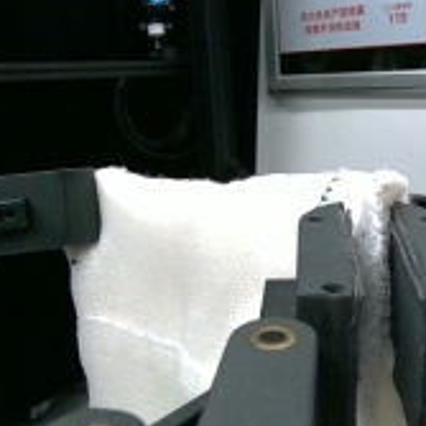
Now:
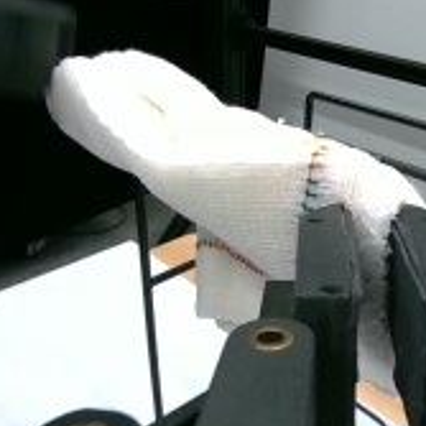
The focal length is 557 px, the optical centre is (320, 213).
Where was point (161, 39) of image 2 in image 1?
hidden
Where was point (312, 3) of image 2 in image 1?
[295, 150]
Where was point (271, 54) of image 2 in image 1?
hidden
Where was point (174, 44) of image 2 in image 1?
hidden
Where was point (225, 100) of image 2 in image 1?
hidden
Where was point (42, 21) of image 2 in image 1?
moved
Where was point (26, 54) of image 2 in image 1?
moved
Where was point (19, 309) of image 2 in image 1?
out of view
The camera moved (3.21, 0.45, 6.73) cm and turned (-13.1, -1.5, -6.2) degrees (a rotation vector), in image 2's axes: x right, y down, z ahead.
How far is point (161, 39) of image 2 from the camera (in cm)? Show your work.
In image 1: hidden, so can't triangulate
Depth: about 151.8 cm
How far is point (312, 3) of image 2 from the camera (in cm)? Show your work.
In image 1: (295, 150)
Lens distortion: small
Corrected for the turn = (295, 150) rotated by (13.1, 1.5, 6.2) degrees = (323, 14)
Parallax in x = 323 - 312 = 11 px
Pixels from centre = 323 - 320 = 3 px
Depth = (focal length * move right - pixels from centre * move ahead) / parallax = (557 * 3.21 - 3 * 6.73) / 11 = (1787.97 - 20.19) / 11 = 1767.78 / 11 = 160.7 cm
